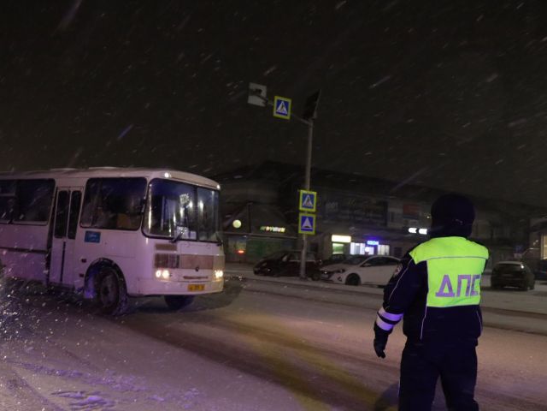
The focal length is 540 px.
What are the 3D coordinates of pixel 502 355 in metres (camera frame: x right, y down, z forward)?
(3.44, 2.25, 8.18)

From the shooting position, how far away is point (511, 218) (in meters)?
63.8

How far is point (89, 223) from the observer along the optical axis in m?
11.1

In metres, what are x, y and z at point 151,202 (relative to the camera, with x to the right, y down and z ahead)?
(-2.34, -0.06, 10.28)

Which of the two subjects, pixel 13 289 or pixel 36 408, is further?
pixel 13 289

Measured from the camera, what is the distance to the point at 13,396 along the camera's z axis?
195 inches

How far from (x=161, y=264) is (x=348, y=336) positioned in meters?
3.70

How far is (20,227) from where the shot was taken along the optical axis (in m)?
12.8

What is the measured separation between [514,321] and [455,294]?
10801 mm

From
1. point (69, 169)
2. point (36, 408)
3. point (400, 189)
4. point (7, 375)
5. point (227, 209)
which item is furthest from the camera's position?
point (400, 189)

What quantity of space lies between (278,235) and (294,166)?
8.96 m

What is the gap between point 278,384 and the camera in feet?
19.5

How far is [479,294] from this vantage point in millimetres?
3498

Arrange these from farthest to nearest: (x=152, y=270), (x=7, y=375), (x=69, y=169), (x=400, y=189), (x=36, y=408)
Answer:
(x=400, y=189)
(x=69, y=169)
(x=152, y=270)
(x=7, y=375)
(x=36, y=408)

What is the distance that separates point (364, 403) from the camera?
535 centimetres

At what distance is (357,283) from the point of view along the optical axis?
23.1 meters

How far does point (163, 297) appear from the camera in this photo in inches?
549

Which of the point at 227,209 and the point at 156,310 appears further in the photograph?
the point at 227,209

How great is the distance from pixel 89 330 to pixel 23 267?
4.71 metres

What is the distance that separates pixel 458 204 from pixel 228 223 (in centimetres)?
3964

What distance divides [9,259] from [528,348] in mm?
11250

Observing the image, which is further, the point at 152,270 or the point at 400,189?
the point at 400,189

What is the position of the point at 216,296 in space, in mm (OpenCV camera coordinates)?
(-1527, 2445, 14427)
